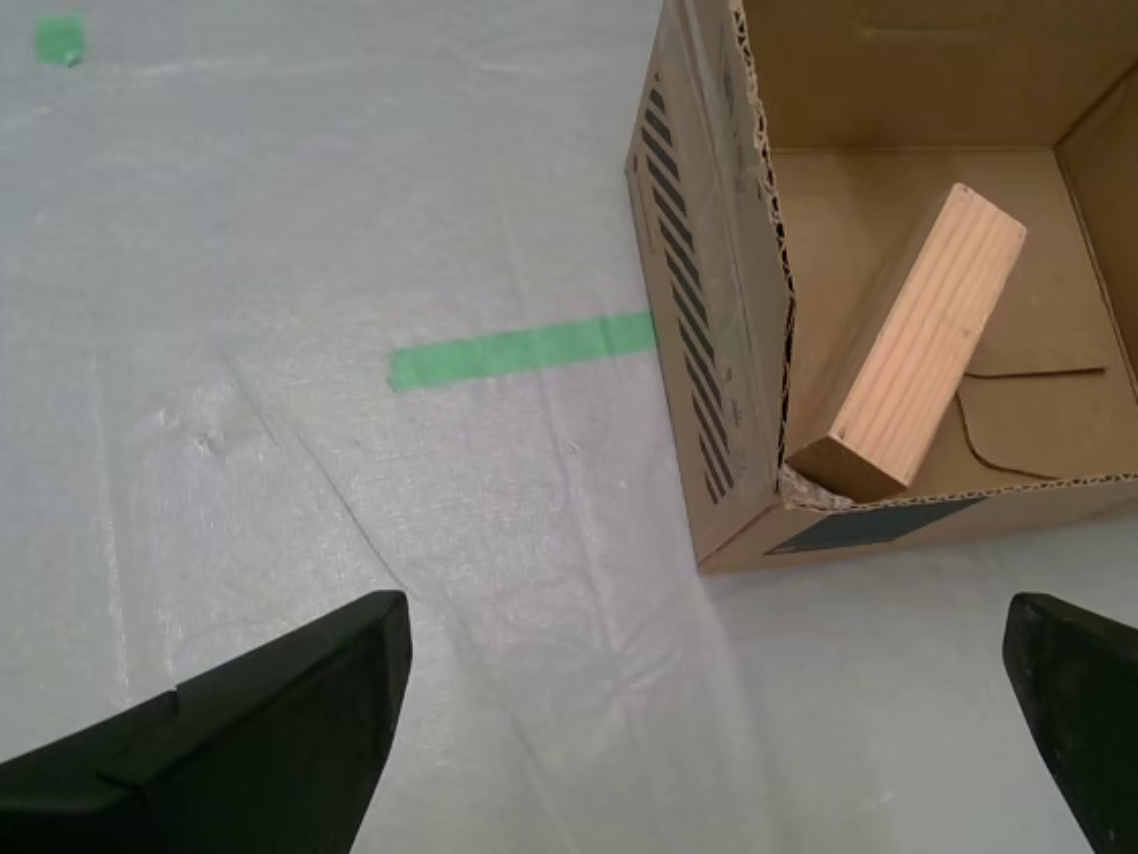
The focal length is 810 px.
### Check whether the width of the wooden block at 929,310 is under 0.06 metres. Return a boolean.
True

